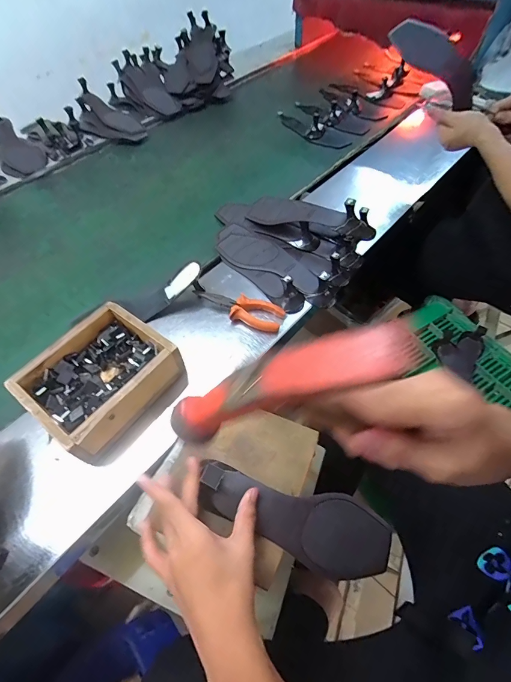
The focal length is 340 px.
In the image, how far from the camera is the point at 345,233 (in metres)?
0.587

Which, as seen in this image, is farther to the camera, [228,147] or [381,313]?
[381,313]

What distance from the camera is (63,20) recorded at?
1.472 meters

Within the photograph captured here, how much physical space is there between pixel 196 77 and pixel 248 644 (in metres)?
1.287

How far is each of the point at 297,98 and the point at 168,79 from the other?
410mm

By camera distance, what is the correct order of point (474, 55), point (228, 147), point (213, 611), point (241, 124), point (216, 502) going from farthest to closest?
point (474, 55), point (241, 124), point (228, 147), point (216, 502), point (213, 611)

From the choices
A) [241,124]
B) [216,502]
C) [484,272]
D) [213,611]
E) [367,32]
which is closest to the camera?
[213,611]

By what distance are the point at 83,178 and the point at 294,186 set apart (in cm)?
52.3

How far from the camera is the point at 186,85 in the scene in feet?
3.337

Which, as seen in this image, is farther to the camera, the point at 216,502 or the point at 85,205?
the point at 85,205

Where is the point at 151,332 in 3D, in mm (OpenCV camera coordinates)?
(-149, -12, 480)

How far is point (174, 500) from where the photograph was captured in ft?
1.084

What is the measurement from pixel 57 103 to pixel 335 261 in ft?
5.919

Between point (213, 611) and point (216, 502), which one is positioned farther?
point (216, 502)

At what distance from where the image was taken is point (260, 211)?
69.4 cm

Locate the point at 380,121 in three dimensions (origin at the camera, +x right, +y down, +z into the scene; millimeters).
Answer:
(355, -625, 956)

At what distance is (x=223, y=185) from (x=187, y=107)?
0.423 metres

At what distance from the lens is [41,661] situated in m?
0.691

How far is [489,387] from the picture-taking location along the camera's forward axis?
732 mm

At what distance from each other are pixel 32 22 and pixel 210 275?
5.494 ft

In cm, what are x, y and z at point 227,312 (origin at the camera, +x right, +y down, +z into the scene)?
(-4.8, -4.9, 57.3)

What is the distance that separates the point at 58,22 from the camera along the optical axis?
1464 millimetres

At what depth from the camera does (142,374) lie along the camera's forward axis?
1.468ft
